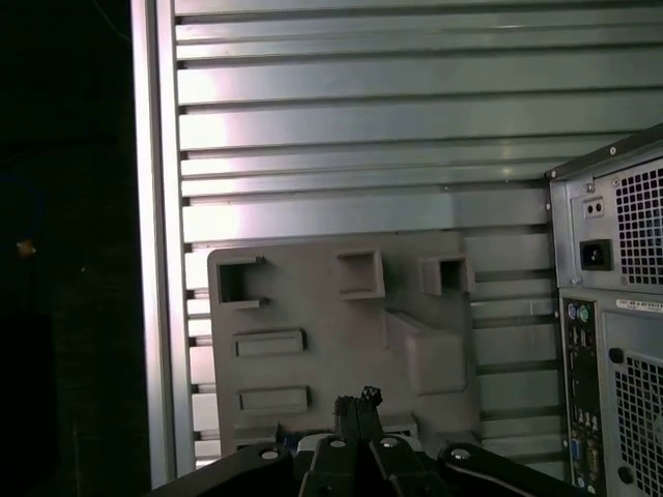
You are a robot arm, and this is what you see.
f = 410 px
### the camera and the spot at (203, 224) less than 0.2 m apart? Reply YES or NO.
NO

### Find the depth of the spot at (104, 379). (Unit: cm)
115 cm

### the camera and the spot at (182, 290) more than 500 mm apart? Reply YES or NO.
NO

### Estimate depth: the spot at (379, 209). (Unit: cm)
35 cm

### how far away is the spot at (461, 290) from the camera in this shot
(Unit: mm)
323 mm

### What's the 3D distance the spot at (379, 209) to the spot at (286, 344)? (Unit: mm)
138 mm

